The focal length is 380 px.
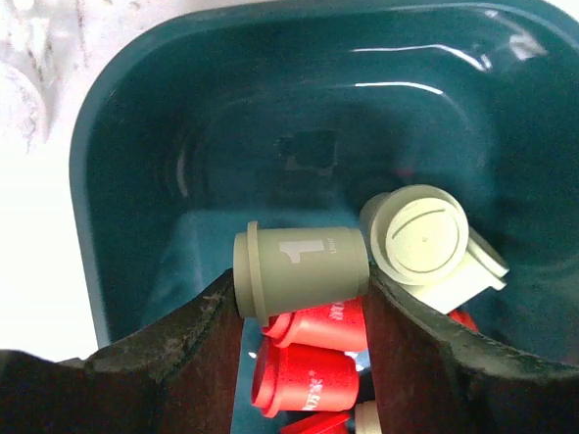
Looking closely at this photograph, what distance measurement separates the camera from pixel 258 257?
0.122 metres

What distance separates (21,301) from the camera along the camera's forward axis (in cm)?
19.6

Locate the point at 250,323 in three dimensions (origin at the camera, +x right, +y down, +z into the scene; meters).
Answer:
(-0.019, 0.053, 0.189)

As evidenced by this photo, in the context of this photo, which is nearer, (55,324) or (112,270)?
(112,270)

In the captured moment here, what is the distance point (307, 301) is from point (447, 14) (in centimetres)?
9.3

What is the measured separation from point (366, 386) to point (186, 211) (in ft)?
0.400

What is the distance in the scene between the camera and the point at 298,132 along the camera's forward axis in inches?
6.58

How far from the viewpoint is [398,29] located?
0.376 ft

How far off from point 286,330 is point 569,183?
11.3 centimetres

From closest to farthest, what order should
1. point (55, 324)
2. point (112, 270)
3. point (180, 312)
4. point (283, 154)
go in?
1. point (180, 312)
2. point (112, 270)
3. point (283, 154)
4. point (55, 324)

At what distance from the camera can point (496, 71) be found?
0.429 ft

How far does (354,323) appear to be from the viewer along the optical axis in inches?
6.35

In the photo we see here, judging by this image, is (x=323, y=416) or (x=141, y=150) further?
(x=323, y=416)

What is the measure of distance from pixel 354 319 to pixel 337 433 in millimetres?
56

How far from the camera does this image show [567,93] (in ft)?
0.370

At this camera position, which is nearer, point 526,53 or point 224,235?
point 526,53

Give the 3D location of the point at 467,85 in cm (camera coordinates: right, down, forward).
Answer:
(6.9, -5.1, 14.9)

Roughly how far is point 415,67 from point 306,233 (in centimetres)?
7.8

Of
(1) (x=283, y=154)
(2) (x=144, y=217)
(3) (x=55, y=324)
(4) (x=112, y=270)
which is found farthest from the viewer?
(3) (x=55, y=324)

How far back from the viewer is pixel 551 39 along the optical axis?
4.06 inches

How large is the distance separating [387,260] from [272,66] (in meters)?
0.082

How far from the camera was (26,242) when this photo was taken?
0.618 feet

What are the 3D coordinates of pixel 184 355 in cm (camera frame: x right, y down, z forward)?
(-2.1, 2.8, 7.6)
